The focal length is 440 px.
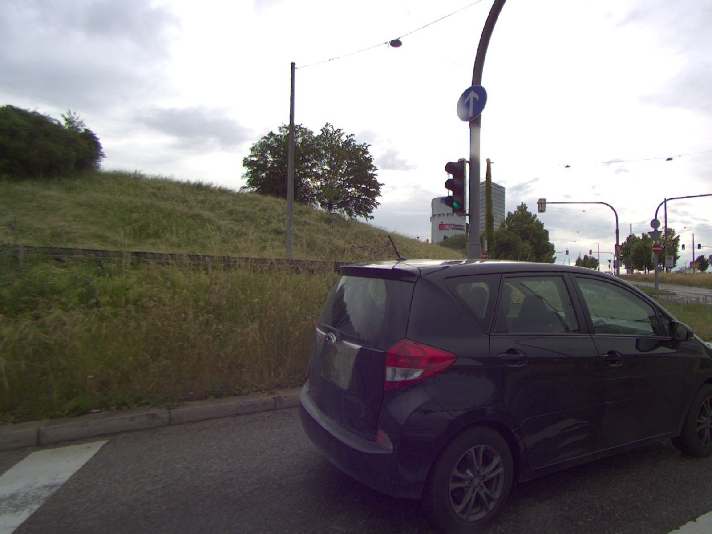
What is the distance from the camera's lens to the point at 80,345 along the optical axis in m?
4.73

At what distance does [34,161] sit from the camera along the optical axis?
2662 cm

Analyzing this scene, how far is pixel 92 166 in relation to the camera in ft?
105

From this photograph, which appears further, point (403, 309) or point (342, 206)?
point (342, 206)

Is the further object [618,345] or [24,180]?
[24,180]

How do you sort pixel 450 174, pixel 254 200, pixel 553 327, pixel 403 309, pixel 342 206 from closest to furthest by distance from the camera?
pixel 403 309 → pixel 553 327 → pixel 450 174 → pixel 254 200 → pixel 342 206

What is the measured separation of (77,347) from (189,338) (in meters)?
1.12

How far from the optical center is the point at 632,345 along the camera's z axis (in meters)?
3.24

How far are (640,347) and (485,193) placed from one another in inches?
1564

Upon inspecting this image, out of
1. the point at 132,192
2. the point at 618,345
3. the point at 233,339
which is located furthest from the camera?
the point at 132,192

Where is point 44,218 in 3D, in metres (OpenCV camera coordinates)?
(-14.29, -2.13, 21.04)

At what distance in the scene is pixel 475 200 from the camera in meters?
7.09

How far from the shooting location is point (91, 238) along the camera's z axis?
67.1 ft

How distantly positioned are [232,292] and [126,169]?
3118cm

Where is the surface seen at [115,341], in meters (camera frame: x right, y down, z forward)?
(-2.50, 0.75, 4.74)

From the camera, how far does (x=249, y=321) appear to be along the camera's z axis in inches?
246

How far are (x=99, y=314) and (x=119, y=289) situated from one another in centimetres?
124

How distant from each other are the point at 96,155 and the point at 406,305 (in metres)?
36.7

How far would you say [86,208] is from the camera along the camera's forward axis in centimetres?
2362

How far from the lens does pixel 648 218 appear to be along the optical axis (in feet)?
89.9

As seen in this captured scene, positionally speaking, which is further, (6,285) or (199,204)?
(199,204)

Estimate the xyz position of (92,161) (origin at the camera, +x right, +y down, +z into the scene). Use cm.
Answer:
(-1898, -732, 3297)

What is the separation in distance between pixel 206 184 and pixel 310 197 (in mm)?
13277
